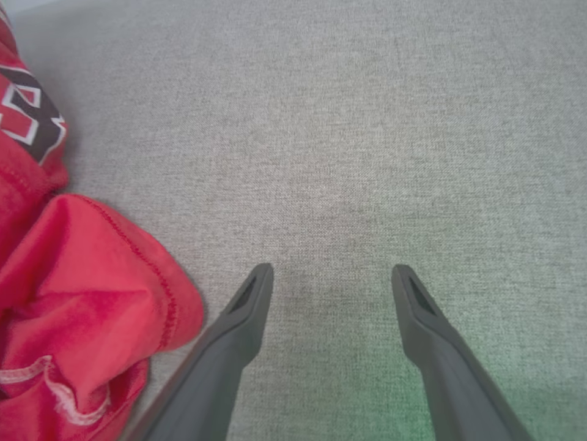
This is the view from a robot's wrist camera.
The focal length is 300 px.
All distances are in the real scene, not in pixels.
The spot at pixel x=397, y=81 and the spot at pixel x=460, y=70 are 35 mm apart.
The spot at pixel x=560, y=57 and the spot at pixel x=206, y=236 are 206 mm apart.
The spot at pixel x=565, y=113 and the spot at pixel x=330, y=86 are 118 mm apart.
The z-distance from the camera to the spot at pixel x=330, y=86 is 167 mm.
